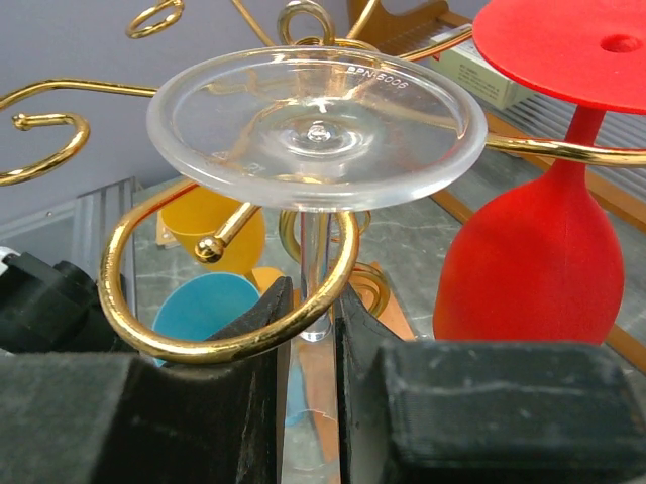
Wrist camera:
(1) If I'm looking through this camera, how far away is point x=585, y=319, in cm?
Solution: Depth: 16.0 cm.
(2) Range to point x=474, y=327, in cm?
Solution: That's 18.3 cm.
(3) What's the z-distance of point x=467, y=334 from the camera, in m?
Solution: That's 0.188 m.
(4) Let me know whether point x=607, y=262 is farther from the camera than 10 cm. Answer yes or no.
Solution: Yes
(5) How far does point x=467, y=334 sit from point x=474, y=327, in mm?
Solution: Best guess: 7 mm.
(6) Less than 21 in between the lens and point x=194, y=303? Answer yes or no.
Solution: Yes
